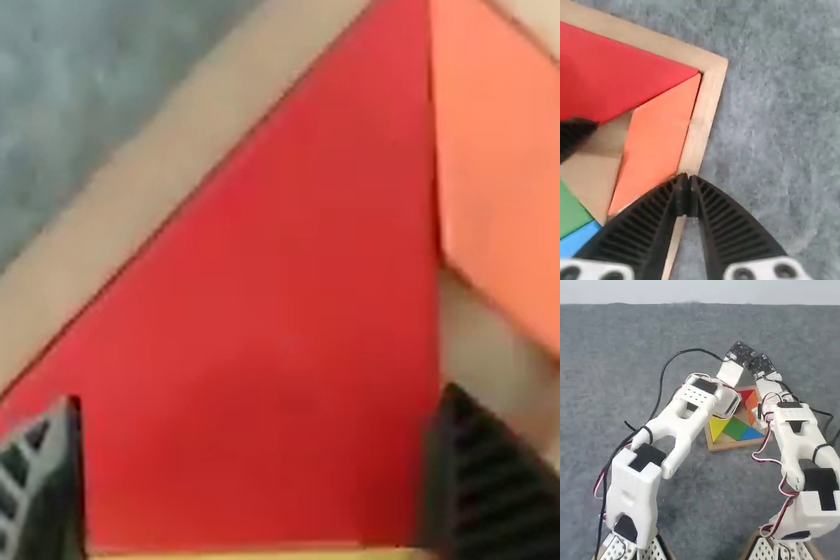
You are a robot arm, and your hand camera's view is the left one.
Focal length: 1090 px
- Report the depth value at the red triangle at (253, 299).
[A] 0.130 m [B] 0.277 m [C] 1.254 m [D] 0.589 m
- A
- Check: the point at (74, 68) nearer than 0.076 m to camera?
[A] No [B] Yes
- A
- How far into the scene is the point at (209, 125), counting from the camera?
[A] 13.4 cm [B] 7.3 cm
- A
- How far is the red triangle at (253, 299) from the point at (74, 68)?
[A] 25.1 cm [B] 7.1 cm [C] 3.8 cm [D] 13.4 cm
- C
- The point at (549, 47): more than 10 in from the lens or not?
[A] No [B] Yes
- A
